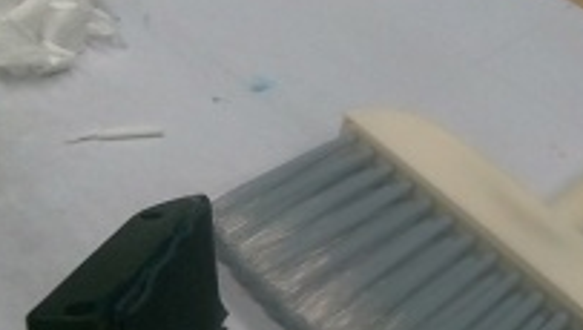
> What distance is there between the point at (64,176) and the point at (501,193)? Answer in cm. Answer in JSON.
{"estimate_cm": 14.4}
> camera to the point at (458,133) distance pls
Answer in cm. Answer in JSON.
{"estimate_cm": 27.5}
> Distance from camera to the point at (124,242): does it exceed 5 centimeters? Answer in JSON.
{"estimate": true}
